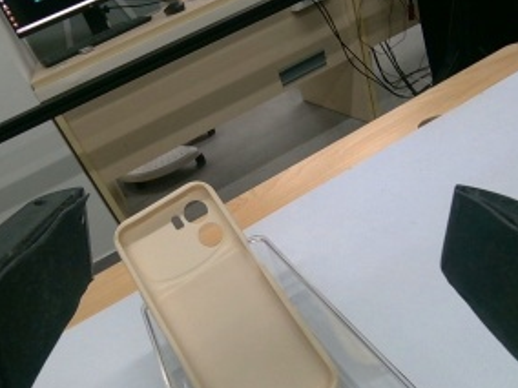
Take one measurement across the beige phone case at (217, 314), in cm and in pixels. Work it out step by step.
Physical size ≈ 7.9 cm
Endpoints: (170, 342), (274, 281)
Size in pixels = √((274 − 170)² + (342 − 281)²) = 121 px
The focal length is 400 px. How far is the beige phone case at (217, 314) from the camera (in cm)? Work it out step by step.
Distance = focal length × physical size ÷ size in pixels = 400 × 7.9 ÷ 121 = 26.1 cm
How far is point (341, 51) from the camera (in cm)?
161.6
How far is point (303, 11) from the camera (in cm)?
147.7
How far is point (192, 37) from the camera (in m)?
1.046
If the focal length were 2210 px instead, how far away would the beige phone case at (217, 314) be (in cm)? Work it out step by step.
Distance = focal length × physical size ÷ size in pixels = 2210 × 7.9 ÷ 121 = 144.3 cm
